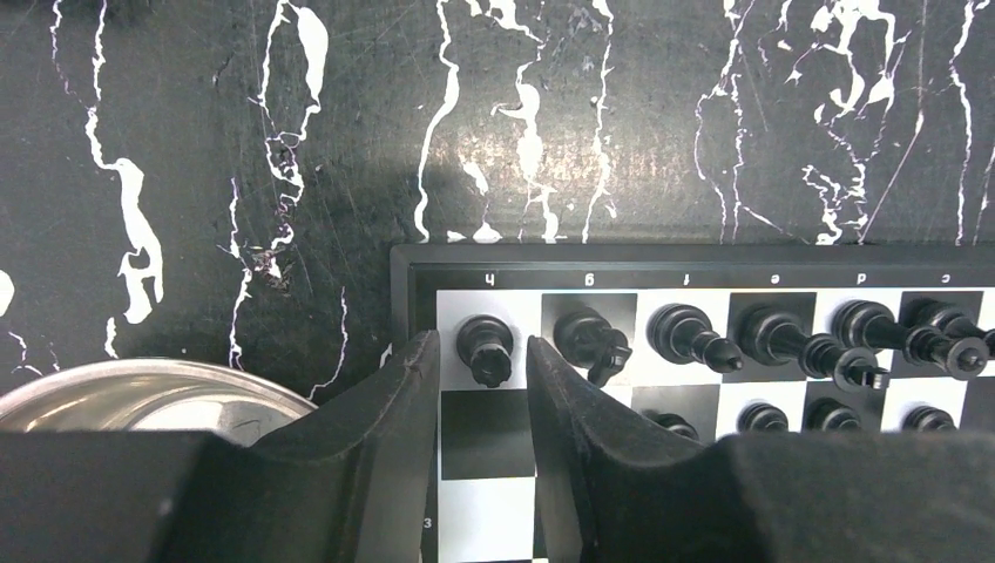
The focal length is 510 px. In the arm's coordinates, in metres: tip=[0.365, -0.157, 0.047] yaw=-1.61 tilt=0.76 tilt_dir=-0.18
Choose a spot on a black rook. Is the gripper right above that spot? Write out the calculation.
Black rook: at (484, 347)
Where the gripper would land: (479, 343)
Error right in the picture ≈ 0.001 m
Error up in the picture ≈ -0.001 m
Picture right, in the arm's axes = (cos(yaw), sin(yaw)) = (cos(-1.61), sin(-1.61)) = (-0.039, -0.999)
Picture up, in the arm's axes = (-sin(yaw), cos(yaw)) = (0.999, -0.039)
Move = error right * picture right + error up * picture up = 0.001 * (-0.039, -0.999) + (-0.001) * (0.999, -0.039) = (-0.001, -0.001) m
Goal = tip + move = (0.365, -0.157) + (-0.001, -0.001) = (0.364, -0.158) m
Length of the move = sqrt((-0.001)^2 + (-0.001)^2) = 0.001 m
Lined up (within 0.02 m)? 0.001 < 0.02, so yes
